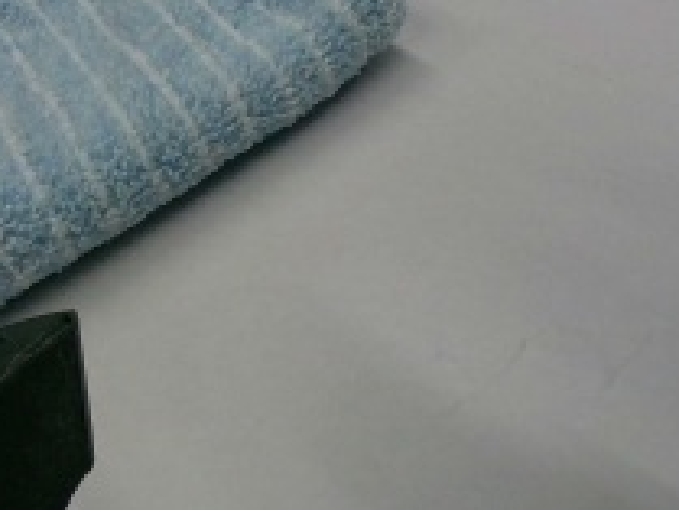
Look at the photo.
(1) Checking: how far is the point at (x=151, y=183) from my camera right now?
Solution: roughly 7.1 inches
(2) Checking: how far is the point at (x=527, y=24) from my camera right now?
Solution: roughly 8.5 inches
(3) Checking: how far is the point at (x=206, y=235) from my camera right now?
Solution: roughly 7.5 inches
